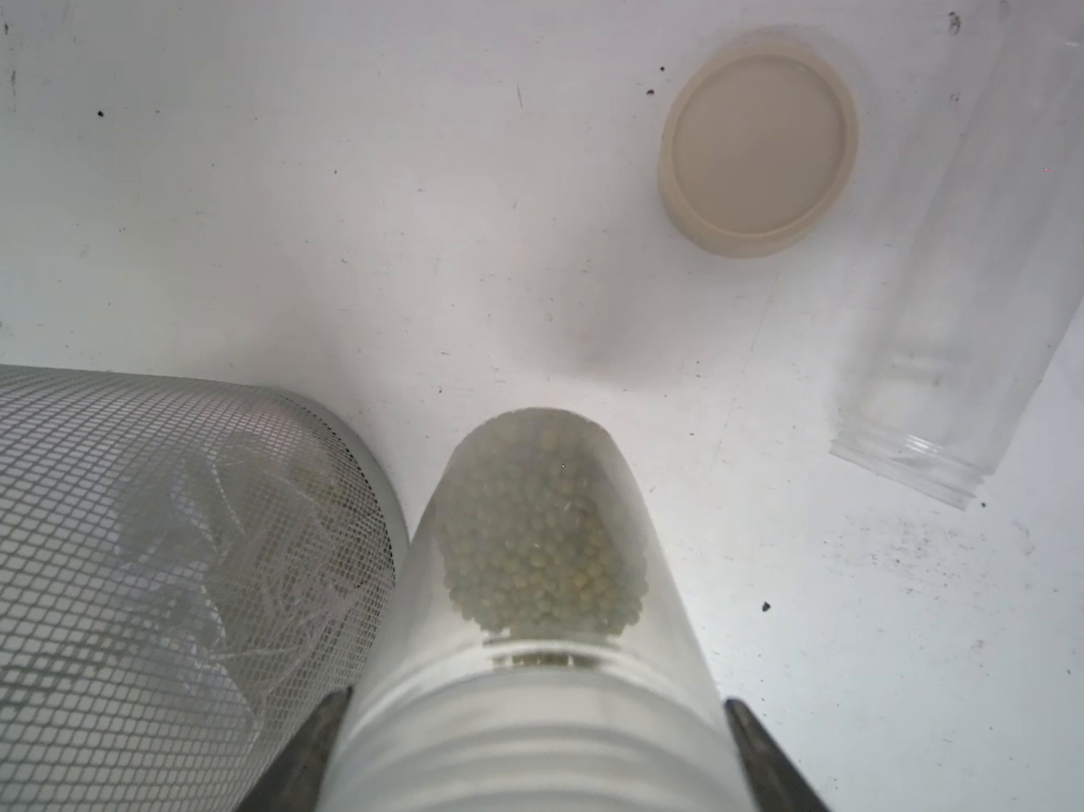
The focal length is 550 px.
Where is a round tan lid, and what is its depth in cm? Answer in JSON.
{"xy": [762, 122], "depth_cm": 24.3}
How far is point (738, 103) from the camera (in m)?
0.245
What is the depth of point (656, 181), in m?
0.257
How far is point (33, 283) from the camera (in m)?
0.341
